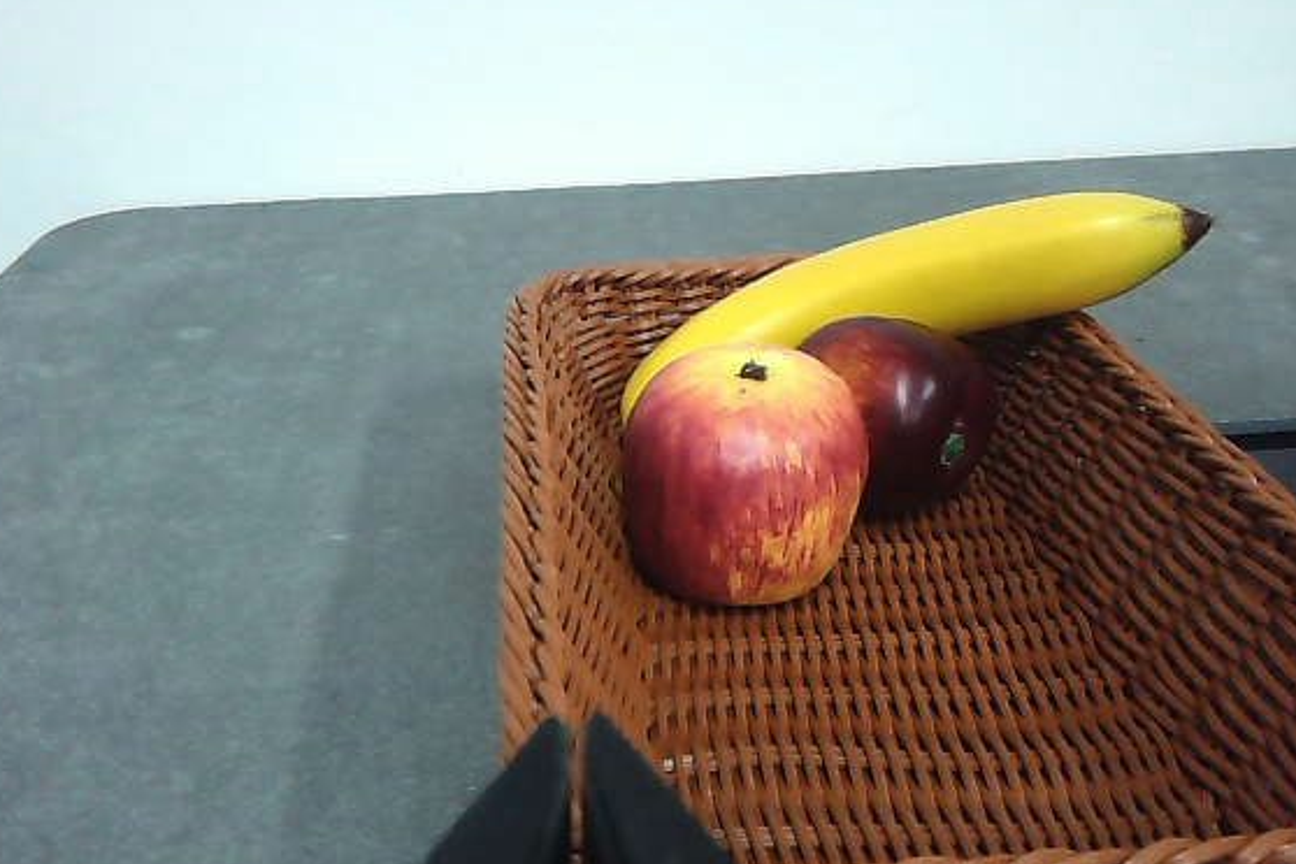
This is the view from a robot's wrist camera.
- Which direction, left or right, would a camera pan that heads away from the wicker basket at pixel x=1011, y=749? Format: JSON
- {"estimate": "left"}
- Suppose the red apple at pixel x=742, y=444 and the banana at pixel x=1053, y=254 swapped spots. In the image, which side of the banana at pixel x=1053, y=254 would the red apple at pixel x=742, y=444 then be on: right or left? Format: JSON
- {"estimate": "right"}
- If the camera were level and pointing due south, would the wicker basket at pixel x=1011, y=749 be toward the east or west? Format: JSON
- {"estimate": "west"}
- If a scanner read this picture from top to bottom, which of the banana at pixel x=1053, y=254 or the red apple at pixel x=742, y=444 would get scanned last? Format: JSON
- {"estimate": "the red apple"}
